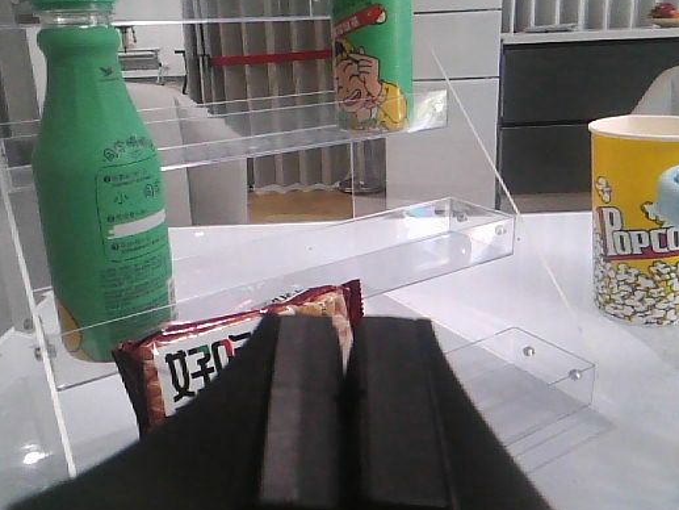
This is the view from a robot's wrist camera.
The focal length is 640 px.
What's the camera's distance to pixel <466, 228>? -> 48.2cm
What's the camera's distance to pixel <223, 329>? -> 34.3cm
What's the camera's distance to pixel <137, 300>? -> 35.9cm
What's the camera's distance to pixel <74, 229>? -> 33.9cm
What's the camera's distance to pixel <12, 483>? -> 43.2cm
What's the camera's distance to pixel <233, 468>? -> 7.4cm
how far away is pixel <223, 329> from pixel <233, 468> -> 27.4cm
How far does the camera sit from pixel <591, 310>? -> 62.9cm
